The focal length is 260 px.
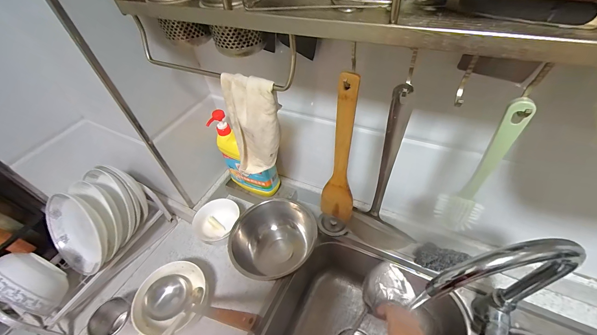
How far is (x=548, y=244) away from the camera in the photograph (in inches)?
11.80

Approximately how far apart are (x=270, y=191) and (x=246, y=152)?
10.32 inches

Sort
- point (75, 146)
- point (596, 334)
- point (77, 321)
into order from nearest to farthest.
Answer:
point (596, 334)
point (77, 321)
point (75, 146)

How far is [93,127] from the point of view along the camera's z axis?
689 millimetres

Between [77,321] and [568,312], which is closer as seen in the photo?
[568,312]

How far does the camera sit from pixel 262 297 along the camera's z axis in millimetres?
595

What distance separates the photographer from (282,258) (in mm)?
672

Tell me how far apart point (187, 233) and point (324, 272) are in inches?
16.16

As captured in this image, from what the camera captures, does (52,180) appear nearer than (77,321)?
No

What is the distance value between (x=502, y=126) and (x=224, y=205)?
24.54 inches

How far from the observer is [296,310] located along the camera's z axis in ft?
2.294

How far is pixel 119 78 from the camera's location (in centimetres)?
46.1

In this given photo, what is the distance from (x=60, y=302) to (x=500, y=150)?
81.9 cm

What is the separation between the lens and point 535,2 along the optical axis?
0.713ft

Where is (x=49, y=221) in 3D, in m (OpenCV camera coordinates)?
(-0.565, 0.123, 0.583)

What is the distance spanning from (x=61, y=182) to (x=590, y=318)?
1.357 metres

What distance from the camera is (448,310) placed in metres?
0.576

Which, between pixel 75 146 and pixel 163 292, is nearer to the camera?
pixel 163 292

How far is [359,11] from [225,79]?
0.643ft

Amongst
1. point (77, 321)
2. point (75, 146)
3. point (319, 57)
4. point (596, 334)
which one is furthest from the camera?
point (75, 146)

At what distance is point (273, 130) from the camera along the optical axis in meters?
0.392

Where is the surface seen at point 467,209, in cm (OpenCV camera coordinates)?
(23.6, 5.8, 36.0)

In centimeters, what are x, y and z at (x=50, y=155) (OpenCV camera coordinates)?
(-60.5, -3.0, 62.7)
